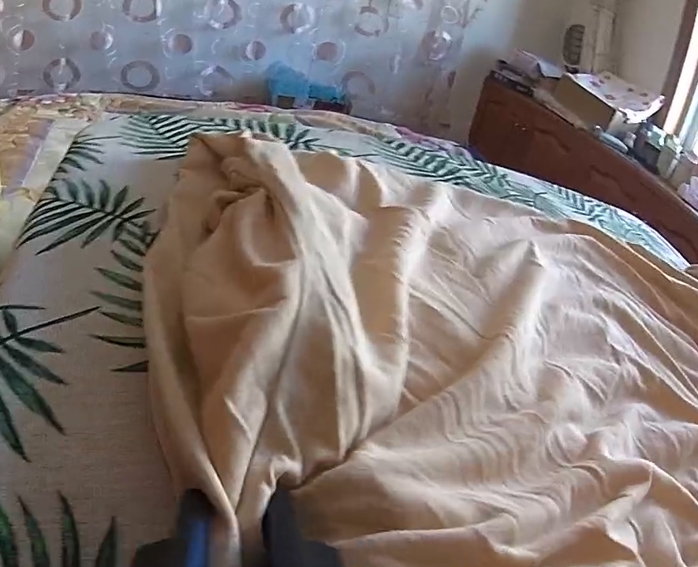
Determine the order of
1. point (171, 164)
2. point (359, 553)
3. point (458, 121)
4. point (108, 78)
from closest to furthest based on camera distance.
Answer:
point (359, 553), point (171, 164), point (108, 78), point (458, 121)

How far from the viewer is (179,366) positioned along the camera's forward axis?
0.425 ft

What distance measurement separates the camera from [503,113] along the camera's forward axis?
2.119 metres

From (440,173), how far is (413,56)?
1886 millimetres

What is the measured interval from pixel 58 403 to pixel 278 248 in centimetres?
8.8

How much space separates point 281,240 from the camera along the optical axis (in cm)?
16.5

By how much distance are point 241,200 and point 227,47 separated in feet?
6.338

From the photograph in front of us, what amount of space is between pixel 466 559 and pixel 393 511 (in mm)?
24

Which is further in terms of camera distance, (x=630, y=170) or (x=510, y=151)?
(x=510, y=151)

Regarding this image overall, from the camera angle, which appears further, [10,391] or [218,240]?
[218,240]

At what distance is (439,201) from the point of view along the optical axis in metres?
0.317

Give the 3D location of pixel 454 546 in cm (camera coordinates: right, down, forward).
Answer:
(3.0, 6.5, 11.1)

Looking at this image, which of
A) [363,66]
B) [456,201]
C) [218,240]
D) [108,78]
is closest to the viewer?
[218,240]

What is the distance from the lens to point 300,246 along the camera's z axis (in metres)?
0.161

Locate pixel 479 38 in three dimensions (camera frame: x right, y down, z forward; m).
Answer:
(0.666, -1.178, 2.061)

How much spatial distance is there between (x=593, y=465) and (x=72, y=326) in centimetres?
19.9

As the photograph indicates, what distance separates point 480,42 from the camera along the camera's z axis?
2078 mm

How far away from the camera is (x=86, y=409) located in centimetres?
13.0

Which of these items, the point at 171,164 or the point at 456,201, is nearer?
the point at 171,164

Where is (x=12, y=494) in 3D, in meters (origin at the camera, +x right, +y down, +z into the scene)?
(-0.089, 0.054, 0.098)

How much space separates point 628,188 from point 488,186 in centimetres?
141.5

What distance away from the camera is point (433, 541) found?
111mm

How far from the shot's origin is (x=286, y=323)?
13.5 cm
